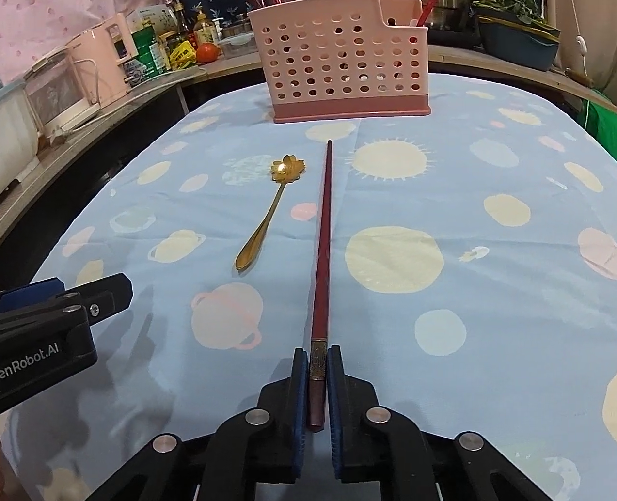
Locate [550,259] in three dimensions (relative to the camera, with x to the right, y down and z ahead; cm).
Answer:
(14.3, 0.1, 13.5)

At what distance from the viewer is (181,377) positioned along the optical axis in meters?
0.129

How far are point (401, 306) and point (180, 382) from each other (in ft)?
0.372

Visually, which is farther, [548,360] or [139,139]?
[139,139]

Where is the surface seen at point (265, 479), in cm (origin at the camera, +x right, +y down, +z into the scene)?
(-1.2, 5.7, 5.9)

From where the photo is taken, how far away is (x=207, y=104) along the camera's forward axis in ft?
1.693

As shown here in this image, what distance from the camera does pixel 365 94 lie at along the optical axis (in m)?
0.295

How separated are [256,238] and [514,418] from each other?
172mm

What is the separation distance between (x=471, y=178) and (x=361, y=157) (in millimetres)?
91

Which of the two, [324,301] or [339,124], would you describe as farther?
[339,124]

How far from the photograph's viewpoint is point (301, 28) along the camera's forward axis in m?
0.250

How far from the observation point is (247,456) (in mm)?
58

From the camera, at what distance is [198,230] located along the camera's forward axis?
208 millimetres

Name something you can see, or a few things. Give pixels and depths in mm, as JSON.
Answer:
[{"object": "dark red chopstick", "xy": [324, 235], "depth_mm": 177}, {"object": "pink perforated utensil holder", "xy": [341, 70], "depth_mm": 280}, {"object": "gold spoon", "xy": [267, 211], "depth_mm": 208}]

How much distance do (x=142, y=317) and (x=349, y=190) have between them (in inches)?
6.36

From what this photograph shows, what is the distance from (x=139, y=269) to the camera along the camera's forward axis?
192 mm

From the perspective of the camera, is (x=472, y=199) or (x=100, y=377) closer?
(x=100, y=377)

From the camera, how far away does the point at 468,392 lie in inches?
3.95
